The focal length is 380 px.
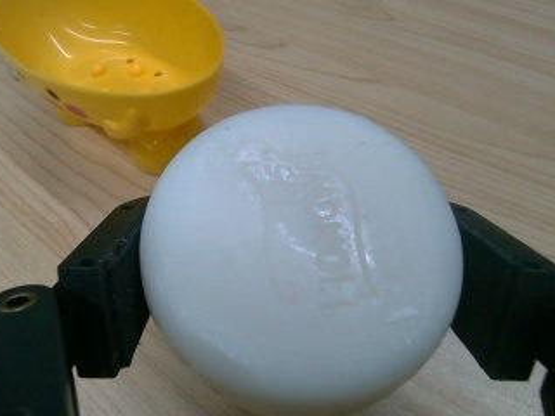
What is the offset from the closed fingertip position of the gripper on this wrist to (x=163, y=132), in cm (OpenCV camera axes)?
(-5.5, -4.3, 5.7)

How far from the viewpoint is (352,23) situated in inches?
9.90

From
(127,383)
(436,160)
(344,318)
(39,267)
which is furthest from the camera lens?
(436,160)

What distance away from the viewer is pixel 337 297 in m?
0.07

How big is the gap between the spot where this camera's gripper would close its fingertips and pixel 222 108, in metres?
0.12

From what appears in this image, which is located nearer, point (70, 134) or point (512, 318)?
point (512, 318)

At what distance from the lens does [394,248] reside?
7.3 centimetres

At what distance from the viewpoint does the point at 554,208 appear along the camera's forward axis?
175 millimetres

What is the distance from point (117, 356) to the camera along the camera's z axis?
0.232ft

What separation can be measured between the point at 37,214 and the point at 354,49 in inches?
7.94

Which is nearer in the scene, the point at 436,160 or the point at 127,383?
the point at 127,383

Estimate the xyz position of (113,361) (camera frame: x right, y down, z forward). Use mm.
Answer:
(-31, 29, 70)

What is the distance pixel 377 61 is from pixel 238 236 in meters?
0.20

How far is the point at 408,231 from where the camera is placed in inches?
2.95

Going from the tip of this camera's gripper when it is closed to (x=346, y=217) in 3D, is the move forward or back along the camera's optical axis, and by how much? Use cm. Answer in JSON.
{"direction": "back", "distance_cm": 3.9}

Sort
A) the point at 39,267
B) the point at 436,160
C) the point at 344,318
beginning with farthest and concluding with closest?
the point at 436,160
the point at 39,267
the point at 344,318

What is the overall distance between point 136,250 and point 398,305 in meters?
0.05

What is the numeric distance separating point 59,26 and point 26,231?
0.354ft

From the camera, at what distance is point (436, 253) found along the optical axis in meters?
0.07

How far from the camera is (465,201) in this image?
17.6 centimetres

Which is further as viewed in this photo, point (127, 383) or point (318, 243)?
point (127, 383)

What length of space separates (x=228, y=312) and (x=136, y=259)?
0.083 ft

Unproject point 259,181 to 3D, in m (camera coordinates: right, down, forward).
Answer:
(-0.004, -0.005, 0.076)

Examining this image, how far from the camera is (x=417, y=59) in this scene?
9.09 inches

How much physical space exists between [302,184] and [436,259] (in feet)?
0.10

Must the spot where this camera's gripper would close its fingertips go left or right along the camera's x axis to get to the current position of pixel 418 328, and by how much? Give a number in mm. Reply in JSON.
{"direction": "right", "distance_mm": 23}

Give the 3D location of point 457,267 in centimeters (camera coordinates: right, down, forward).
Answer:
(3.6, 1.2, 7.7)
